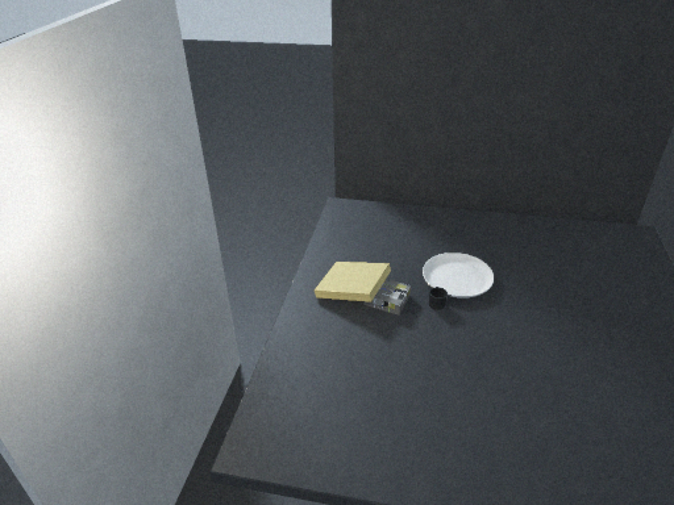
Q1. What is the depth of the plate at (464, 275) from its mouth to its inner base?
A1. 1.3 centimeters

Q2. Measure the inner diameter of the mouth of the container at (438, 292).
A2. 3.2 centimeters

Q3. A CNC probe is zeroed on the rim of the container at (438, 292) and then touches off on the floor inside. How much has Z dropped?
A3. 2.9 centimeters

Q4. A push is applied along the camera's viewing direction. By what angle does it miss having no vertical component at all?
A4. 36°

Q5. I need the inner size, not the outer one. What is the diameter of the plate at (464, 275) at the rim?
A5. 14.6 centimeters

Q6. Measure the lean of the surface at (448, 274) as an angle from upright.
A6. 90°

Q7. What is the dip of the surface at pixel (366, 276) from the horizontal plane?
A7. 15°

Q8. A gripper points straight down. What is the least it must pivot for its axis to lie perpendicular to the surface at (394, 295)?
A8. 1°

